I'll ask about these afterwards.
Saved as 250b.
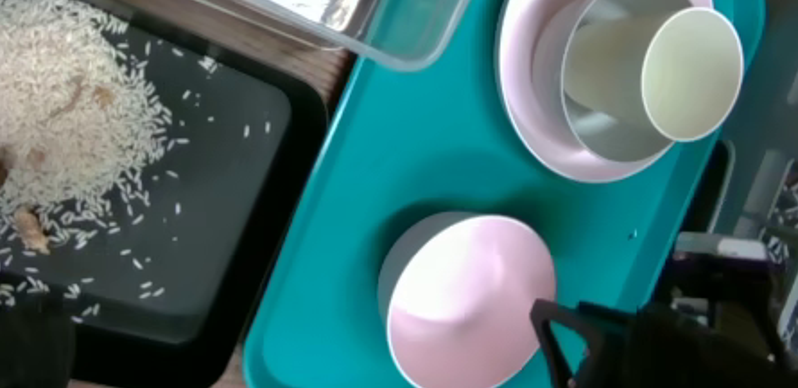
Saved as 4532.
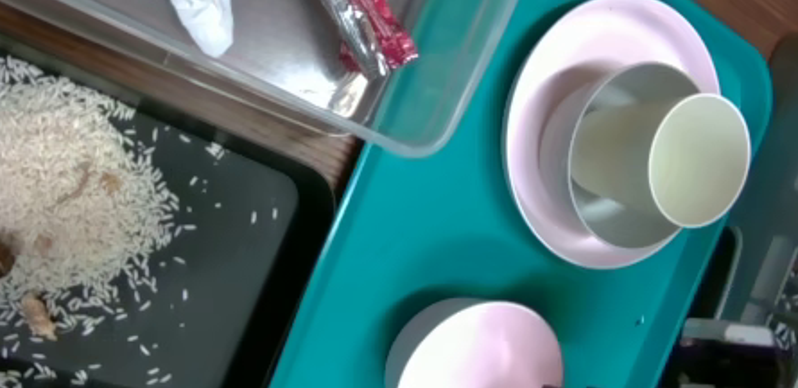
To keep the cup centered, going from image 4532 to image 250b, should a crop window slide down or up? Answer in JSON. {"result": "up"}
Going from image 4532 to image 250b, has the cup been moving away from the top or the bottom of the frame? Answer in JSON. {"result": "the bottom"}
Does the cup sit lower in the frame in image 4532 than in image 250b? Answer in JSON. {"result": "yes"}
